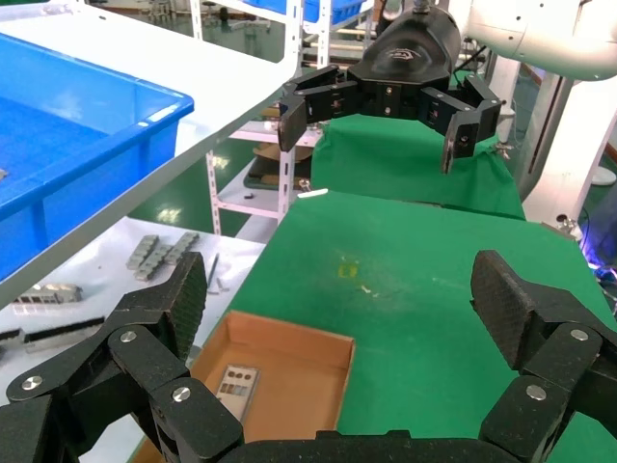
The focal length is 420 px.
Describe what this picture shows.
A robot gripper's black fingers frame a green-covered work surface with an open brown box, while another robot arm with a black gripper reaches in from the top and a blue bin sits to the left.
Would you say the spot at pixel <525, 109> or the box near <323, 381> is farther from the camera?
spot at pixel <525, 109>
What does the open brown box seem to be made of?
It seems to be made of cardboard.
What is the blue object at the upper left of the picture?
A plastic bin
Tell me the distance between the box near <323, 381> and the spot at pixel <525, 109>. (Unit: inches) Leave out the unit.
167.5
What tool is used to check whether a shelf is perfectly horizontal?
A spirit level
